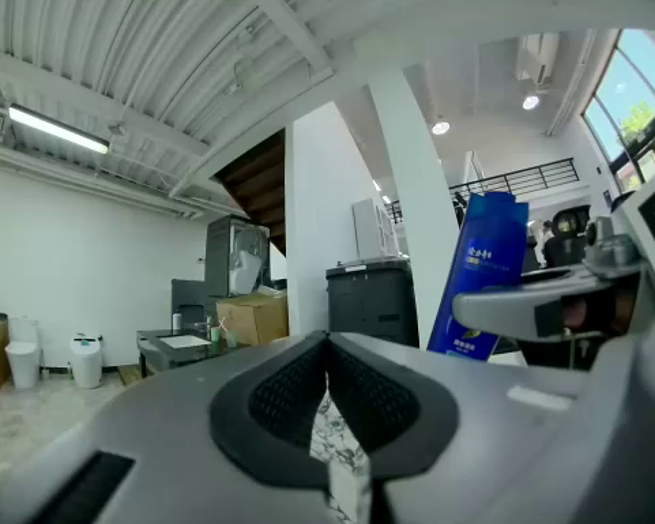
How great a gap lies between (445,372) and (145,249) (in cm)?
373.0

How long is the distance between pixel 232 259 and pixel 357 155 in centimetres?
251.9

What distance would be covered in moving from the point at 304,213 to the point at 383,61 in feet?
3.906

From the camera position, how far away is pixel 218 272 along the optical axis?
1963 mm

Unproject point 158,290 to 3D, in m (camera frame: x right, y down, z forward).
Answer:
(-2.597, 0.527, 2.665)

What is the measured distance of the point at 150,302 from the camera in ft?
8.320

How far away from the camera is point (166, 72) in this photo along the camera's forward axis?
98.1 centimetres

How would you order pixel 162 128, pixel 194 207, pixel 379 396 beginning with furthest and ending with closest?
pixel 194 207
pixel 162 128
pixel 379 396

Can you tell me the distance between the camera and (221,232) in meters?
2.010

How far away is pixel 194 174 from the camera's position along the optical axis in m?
2.139

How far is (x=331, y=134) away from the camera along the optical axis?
90.40 inches

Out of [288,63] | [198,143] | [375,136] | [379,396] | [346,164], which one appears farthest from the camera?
[375,136]

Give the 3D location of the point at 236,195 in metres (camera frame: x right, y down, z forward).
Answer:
(-1.282, -0.914, 2.616)

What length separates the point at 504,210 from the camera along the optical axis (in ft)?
0.409

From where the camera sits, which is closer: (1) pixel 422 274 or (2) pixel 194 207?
(1) pixel 422 274

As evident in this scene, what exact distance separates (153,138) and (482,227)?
2.605 meters

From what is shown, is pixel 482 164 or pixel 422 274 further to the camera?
pixel 482 164

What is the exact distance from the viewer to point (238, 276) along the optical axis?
6.387 ft

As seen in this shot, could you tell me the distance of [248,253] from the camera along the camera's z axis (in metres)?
2.092

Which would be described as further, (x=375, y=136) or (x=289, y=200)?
(x=375, y=136)

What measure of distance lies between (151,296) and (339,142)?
141.24 inches

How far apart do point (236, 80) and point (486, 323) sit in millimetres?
2051

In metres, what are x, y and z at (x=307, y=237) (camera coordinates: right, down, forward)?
(-0.152, -0.182, 1.520)
